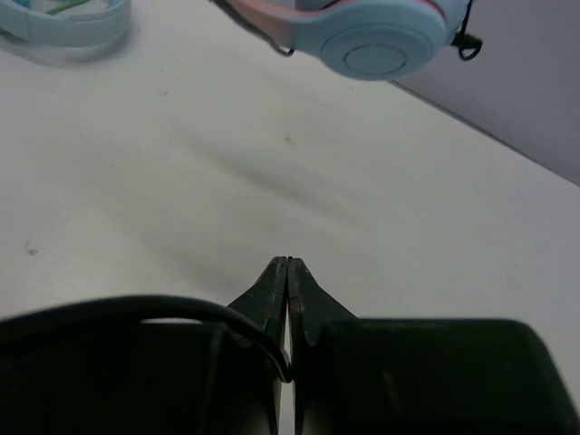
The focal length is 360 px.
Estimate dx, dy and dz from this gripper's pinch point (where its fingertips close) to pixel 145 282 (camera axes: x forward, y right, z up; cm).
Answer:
(23.9, -15.4, -5.2)

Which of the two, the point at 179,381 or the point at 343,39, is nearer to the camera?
the point at 179,381

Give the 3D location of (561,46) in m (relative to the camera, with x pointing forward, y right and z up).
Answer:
(0.587, 0.456, 0.282)

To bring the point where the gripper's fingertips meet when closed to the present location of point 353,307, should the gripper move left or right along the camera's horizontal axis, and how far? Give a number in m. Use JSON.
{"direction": "right", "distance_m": 0.085}

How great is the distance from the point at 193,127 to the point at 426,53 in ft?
1.209

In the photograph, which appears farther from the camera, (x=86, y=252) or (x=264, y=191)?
(x=264, y=191)

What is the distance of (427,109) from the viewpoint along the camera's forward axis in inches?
27.61

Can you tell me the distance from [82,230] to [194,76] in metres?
0.291

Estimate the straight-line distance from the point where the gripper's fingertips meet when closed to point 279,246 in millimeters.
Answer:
312

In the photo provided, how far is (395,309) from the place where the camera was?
472 mm

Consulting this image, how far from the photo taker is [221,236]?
44.2cm

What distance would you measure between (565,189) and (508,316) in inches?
14.85

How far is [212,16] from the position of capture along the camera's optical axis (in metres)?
0.625

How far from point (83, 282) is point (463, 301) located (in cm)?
49.2

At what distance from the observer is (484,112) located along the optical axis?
72.4 cm

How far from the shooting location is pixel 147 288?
386mm

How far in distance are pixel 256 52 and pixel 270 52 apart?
1.11 inches

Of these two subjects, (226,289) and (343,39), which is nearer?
(343,39)

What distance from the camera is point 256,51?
2.032 ft

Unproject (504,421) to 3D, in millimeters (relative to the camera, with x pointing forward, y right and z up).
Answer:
(28, 17, -16)

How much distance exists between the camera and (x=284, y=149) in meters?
0.538

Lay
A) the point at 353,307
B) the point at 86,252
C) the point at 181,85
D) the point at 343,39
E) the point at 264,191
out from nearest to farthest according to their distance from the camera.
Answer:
the point at 343,39 < the point at 86,252 < the point at 353,307 < the point at 264,191 < the point at 181,85

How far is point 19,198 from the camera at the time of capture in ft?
1.268

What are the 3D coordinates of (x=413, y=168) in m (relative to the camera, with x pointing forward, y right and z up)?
(0.610, 0.217, 0.082)

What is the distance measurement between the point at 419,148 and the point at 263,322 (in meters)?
0.624

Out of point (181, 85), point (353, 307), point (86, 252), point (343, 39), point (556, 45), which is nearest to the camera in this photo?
point (343, 39)

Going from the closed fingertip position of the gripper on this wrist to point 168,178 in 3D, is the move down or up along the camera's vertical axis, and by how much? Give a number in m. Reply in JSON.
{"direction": "up", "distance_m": 0.069}
